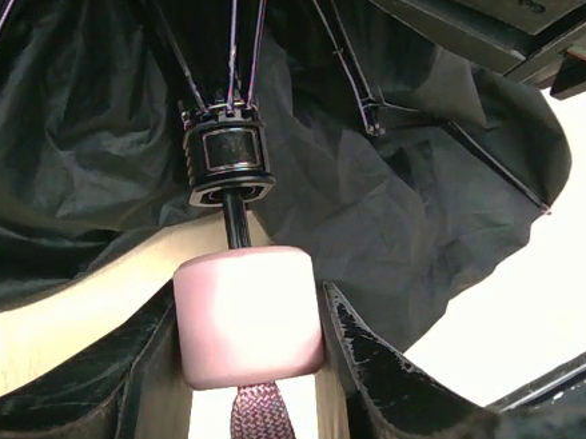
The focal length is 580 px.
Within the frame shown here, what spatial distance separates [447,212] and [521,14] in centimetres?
29.2

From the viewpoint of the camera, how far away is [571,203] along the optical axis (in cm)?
47.1

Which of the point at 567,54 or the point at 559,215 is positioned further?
the point at 559,215

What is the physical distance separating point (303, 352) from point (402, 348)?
0.946ft

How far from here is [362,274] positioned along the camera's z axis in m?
0.35

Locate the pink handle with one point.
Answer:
(251,299)

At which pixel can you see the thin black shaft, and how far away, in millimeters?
(238, 222), 127 millimeters

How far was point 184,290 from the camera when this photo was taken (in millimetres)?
117

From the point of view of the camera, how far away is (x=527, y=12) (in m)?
0.11

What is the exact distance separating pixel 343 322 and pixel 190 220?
23.6 cm

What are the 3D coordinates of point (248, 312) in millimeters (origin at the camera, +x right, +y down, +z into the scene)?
(-9, 18, 114)

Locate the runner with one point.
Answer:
(228, 152)

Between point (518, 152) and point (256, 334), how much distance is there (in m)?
0.36

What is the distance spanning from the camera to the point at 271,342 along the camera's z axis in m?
0.11

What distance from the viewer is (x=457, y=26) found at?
13.0 cm

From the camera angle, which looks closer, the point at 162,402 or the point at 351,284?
the point at 162,402

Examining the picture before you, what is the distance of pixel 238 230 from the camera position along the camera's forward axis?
12.7 centimetres

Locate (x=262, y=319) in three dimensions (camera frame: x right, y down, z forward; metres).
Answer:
(-0.006, 0.020, 0.114)

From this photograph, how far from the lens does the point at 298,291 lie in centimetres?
11.7
